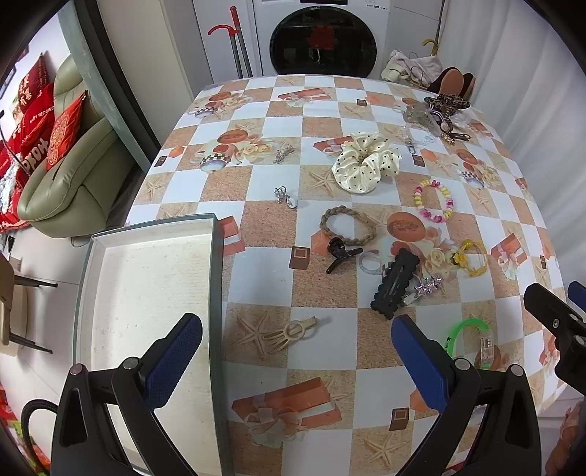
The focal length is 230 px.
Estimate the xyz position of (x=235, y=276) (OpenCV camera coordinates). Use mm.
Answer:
(-65, 29, 237)

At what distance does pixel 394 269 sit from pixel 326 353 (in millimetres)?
112

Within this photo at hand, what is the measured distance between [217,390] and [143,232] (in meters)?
0.209

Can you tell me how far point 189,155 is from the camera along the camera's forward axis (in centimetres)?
32.5

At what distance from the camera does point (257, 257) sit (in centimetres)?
24.6

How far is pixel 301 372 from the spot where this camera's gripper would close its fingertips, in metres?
0.104

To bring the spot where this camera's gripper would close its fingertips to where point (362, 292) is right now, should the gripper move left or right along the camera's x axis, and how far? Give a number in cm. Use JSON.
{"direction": "right", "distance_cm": 7.0}

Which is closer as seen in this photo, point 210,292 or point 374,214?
point 210,292

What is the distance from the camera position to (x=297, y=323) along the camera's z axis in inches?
8.21

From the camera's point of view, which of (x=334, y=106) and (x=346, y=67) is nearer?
(x=334, y=106)

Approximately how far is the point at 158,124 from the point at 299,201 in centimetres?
97.6

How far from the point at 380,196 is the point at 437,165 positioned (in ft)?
0.463

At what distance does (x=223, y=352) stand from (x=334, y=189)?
231mm

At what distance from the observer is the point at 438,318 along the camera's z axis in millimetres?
206

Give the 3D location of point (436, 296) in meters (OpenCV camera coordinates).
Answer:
(0.159, 0.052, 0.217)

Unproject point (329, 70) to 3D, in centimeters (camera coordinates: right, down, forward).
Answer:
(16.1, -87.2, 82.8)

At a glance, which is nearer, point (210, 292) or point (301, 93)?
point (210, 292)

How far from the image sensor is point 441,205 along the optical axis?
266mm

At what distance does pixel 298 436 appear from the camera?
165mm

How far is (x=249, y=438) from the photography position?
16.3cm

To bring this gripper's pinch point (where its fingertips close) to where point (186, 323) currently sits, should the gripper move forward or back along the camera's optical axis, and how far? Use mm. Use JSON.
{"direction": "back", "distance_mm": 34}

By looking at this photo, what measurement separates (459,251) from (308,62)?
1063 mm

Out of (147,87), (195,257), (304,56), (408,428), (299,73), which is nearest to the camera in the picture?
(408,428)

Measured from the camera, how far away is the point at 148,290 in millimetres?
227

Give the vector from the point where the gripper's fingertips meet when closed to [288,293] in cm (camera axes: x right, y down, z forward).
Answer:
(-0.7, 0.9, 9.8)

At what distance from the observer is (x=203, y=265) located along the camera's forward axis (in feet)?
0.790

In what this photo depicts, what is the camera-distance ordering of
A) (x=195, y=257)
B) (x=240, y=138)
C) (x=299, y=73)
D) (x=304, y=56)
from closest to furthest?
(x=195, y=257) → (x=240, y=138) → (x=304, y=56) → (x=299, y=73)
